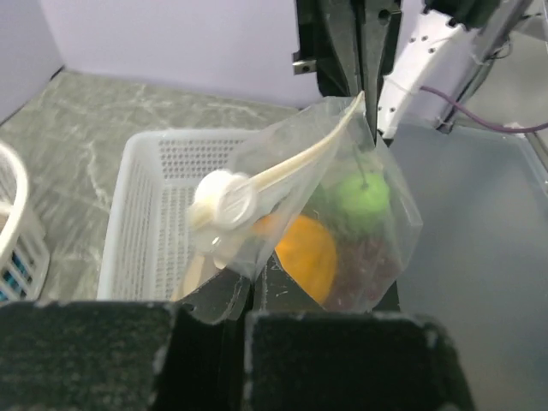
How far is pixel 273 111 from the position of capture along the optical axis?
842 mm

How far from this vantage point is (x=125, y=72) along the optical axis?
878 millimetres

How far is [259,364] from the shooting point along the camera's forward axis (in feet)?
0.099

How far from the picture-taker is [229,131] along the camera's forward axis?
60.9 cm

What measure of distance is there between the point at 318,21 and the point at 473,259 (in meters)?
0.569

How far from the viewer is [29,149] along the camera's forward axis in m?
0.671

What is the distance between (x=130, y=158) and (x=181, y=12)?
0.416 m

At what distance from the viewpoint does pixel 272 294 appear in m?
0.087

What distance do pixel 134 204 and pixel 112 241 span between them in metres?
0.100

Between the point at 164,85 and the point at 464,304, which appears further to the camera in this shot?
the point at 164,85

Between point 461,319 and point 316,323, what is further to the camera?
point 461,319

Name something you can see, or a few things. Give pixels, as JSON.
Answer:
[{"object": "whitish zip strip", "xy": [291, 167]}, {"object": "orange fruit", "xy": [310, 253]}]

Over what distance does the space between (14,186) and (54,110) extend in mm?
354

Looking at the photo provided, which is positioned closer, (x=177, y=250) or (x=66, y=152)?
(x=177, y=250)

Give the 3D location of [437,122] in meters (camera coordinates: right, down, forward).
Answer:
(0.426, -0.219, 0.859)

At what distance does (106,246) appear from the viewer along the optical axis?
43.9 centimetres

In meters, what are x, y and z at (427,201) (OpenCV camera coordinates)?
(0.324, -0.013, 0.698)

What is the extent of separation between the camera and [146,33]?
0.794 metres
